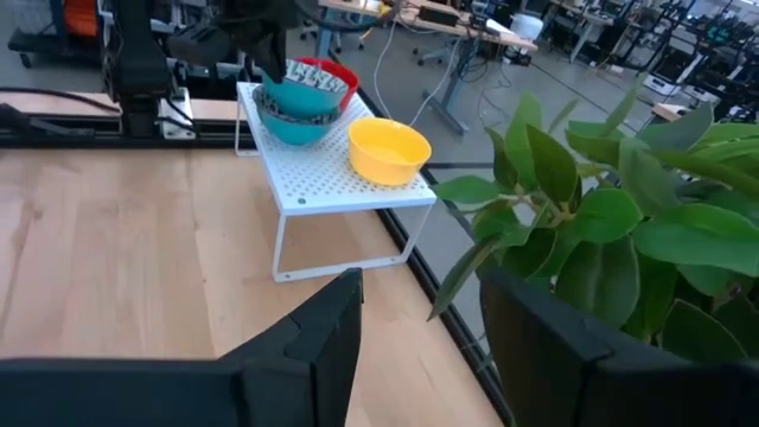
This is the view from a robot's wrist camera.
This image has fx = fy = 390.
The estimated width of the yellow bowl is 112 mm.
The 3D distance between the yellow bowl at (388, 150) and the white perforated shelf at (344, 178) comes to 95 mm.
